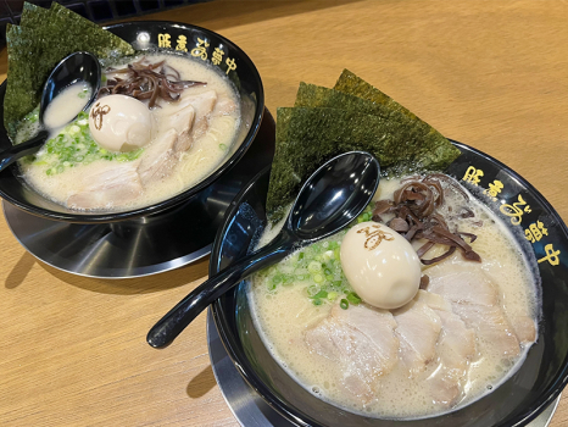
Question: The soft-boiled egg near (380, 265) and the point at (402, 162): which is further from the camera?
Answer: the point at (402, 162)

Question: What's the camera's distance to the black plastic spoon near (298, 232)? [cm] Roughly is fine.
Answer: 32cm

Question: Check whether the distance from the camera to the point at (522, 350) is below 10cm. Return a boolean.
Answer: false

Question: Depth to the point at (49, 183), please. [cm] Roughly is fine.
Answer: 38cm

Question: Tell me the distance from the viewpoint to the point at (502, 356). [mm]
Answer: 280mm

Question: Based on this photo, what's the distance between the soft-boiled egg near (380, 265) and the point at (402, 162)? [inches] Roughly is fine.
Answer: 4in

